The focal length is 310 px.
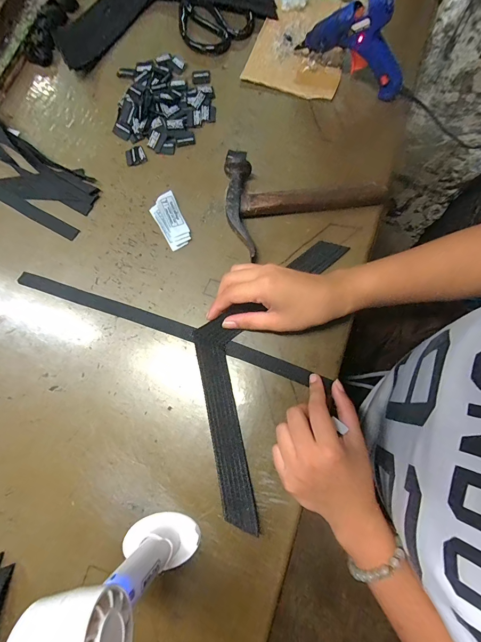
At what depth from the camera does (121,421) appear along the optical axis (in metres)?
0.328

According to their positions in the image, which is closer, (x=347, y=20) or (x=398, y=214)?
(x=347, y=20)

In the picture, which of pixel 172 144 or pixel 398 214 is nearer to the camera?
pixel 172 144

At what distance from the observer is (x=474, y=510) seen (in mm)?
202

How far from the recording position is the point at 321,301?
0.985 ft

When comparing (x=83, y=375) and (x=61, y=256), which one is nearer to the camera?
(x=83, y=375)

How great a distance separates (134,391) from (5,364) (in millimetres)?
152

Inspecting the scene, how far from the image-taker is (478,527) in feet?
0.643

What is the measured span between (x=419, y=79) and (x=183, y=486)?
692mm

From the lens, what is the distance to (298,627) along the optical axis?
90.2cm

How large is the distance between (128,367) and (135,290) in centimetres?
9.0

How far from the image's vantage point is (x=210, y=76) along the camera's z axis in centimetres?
43.2

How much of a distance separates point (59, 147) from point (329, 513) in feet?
1.750

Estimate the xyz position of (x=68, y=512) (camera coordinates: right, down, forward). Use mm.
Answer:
(-172, 192, 310)

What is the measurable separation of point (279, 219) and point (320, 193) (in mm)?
55

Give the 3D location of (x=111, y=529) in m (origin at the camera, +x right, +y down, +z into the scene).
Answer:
(-0.128, 0.206, 0.306)

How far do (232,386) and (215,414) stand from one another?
0.033m

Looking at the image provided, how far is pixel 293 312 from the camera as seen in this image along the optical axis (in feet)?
0.991

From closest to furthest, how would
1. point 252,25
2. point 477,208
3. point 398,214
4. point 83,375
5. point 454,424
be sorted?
point 454,424 < point 83,375 < point 252,25 < point 477,208 < point 398,214

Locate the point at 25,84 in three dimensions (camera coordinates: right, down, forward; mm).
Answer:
(-306, -335, 436)

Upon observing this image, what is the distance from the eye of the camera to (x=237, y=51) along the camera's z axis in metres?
0.432

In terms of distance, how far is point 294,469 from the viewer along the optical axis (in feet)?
0.930

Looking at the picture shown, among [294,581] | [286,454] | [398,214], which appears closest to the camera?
[286,454]
